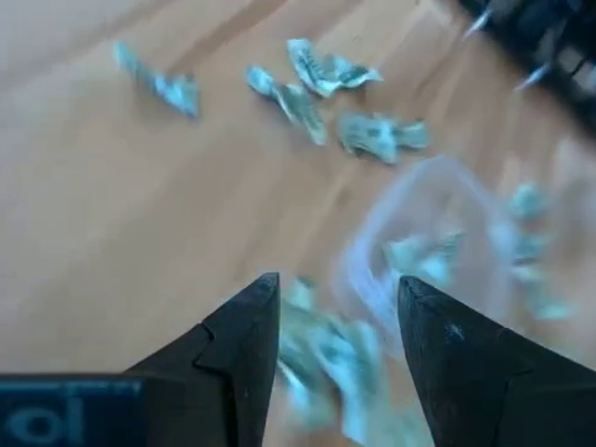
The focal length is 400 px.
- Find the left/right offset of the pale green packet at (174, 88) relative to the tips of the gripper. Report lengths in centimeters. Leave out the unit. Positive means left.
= 10
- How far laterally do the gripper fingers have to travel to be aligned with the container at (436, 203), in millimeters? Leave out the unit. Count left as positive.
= -97
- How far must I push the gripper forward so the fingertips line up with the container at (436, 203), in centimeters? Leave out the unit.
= 23
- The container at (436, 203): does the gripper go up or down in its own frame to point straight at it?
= down
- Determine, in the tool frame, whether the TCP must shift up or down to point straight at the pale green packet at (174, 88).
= up
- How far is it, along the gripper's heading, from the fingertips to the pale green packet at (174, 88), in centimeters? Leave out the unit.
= 17
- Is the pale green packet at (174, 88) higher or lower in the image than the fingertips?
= higher
